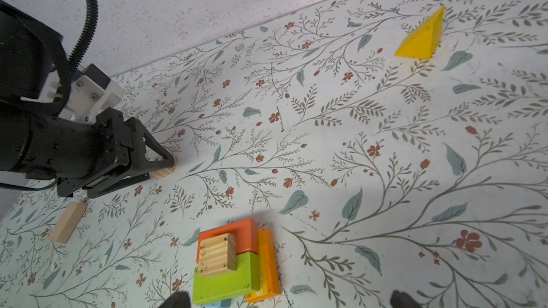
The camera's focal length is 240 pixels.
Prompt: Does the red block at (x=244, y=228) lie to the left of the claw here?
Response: yes

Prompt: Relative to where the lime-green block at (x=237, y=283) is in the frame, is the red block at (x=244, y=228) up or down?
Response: up

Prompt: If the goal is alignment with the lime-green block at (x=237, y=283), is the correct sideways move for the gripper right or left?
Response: left

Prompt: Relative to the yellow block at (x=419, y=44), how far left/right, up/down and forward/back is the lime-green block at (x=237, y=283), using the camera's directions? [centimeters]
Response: 19 cm to the left; 22 cm down; 6 cm back

